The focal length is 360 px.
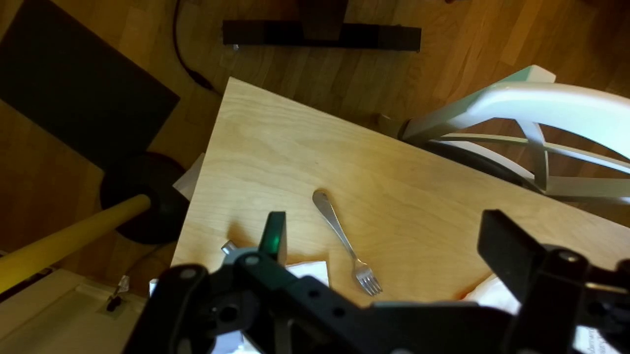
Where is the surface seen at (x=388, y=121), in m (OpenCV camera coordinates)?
(0.228, -0.186, 1.169)

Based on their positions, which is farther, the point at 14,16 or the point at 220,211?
the point at 14,16

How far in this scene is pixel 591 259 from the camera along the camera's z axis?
23.88 inches

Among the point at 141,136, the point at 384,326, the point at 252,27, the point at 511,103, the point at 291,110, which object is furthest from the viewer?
the point at 141,136

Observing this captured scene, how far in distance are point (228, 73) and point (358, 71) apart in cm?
43.7

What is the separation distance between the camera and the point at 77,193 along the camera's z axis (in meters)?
1.305

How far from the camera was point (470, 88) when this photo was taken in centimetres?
120.2

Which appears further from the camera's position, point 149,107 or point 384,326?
point 149,107

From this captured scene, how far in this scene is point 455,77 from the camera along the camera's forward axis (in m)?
1.195

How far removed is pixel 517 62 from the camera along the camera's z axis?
118.7 cm

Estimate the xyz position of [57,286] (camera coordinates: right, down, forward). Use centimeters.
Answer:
(-90.0, 37.4, 125.1)

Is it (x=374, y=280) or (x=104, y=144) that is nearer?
(x=374, y=280)

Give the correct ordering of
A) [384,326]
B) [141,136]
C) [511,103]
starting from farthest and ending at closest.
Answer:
[141,136], [511,103], [384,326]

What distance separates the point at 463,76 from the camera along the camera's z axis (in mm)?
1194

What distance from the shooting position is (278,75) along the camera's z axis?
1.208m

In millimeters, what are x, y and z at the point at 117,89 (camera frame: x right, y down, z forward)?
(-682, -304, 1229)

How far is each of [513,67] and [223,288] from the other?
52.47 inches

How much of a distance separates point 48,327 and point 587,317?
1.394 meters

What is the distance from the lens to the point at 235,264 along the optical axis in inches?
4.48

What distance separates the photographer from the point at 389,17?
45.75 inches

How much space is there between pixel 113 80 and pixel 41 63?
0.245 metres

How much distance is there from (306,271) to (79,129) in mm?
1086

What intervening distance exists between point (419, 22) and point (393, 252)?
865mm
